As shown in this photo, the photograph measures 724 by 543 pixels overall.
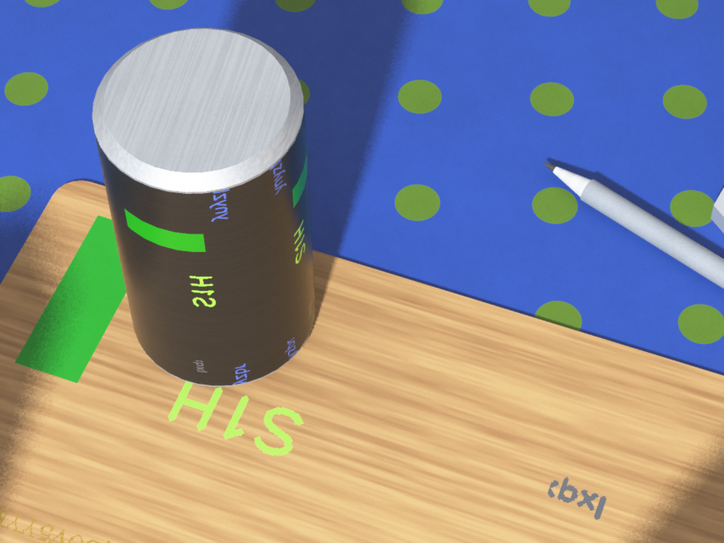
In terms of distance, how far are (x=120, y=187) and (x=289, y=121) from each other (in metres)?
0.056

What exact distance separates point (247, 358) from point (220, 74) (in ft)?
0.361

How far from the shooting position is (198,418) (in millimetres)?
674

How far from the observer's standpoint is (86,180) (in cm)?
73.6

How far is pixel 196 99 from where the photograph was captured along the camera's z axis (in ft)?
1.960

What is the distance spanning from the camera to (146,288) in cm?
63.8

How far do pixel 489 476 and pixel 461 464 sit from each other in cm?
1.0

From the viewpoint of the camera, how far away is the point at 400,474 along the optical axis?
0.660 m

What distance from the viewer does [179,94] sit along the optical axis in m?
0.599

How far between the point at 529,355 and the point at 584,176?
8.6 centimetres

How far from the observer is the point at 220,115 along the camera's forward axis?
1.947 feet

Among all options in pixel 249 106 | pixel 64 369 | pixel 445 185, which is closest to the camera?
pixel 249 106

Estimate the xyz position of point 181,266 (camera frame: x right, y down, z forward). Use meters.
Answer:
(-0.058, -0.002, 0.616)

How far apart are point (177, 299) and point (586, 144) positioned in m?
0.193

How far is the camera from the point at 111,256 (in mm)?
713

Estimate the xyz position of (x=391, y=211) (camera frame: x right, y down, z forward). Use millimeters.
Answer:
(11, -23, 726)

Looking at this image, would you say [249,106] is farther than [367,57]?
No

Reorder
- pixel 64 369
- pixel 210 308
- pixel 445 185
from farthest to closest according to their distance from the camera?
pixel 445 185, pixel 64 369, pixel 210 308

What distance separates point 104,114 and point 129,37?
7.45 inches

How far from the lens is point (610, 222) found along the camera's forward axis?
722mm

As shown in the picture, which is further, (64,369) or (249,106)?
(64,369)

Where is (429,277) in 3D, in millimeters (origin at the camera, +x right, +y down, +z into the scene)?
(25, 2, 709)
